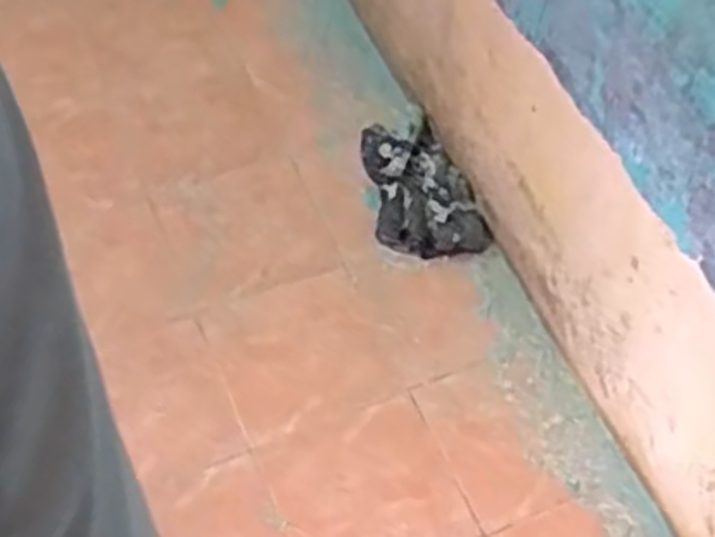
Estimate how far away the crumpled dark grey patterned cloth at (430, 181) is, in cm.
198.4
